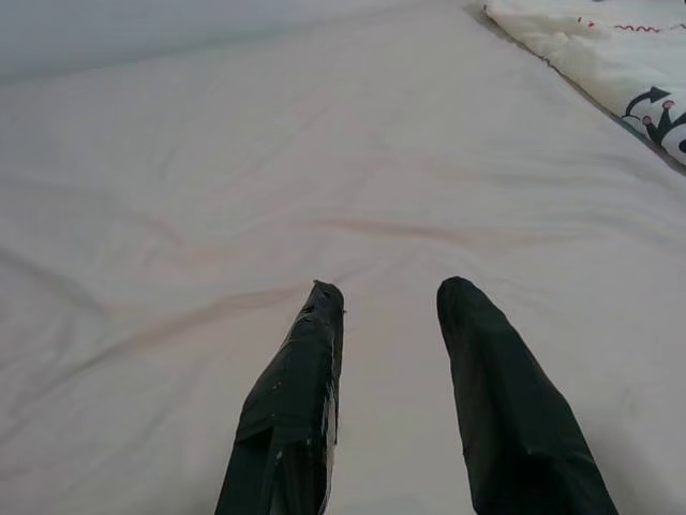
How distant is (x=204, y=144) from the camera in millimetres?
560

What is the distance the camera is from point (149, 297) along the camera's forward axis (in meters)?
0.412

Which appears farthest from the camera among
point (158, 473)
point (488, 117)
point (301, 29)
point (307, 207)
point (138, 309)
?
point (301, 29)

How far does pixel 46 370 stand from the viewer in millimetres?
371

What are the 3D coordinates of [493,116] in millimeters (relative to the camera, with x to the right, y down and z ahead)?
(194, -193, 581)

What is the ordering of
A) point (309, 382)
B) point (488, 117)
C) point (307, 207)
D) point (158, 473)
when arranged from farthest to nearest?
1. point (488, 117)
2. point (307, 207)
3. point (158, 473)
4. point (309, 382)

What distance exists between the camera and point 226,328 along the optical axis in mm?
392

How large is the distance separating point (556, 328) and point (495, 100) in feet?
1.189

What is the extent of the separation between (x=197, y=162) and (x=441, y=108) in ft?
1.082

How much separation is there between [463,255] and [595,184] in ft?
0.632

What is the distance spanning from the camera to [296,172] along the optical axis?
52.0 centimetres

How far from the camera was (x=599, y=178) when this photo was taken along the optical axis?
497 millimetres

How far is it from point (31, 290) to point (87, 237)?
7.3 cm

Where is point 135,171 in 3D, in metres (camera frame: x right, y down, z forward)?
(-0.258, -0.109, 0.527)

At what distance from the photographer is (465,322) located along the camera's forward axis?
0.087 meters

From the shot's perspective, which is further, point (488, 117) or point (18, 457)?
point (488, 117)

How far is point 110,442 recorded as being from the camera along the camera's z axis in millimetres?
336

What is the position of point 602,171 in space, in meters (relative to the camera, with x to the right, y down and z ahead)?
(0.294, -0.104, 0.504)

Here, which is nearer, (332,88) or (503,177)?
(503,177)

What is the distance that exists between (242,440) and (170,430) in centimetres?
32.2

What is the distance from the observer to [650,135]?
0.530 metres

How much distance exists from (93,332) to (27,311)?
0.075 meters
